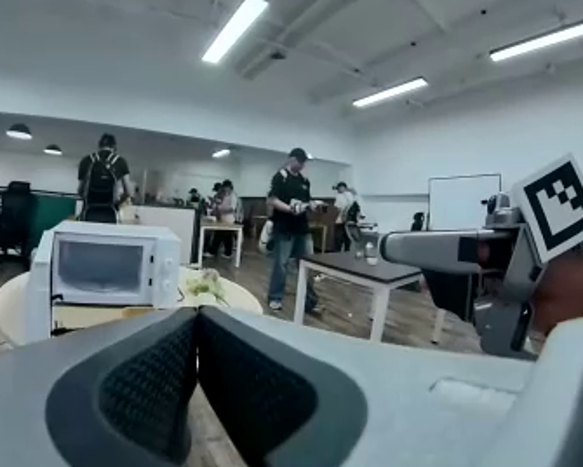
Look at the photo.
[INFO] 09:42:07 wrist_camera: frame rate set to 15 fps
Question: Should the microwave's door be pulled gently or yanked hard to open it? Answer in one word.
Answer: Gently

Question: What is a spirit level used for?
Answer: A spirit level is used to check whether a surface is perfectly horizontal or vertical.

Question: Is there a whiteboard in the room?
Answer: Yes, there is.

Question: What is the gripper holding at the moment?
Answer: Nothing, it's empty.

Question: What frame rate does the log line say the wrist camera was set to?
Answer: The wrist camera was set to 15 fps.

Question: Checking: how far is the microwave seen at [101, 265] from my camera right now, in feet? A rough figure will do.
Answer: roughly 3 ft

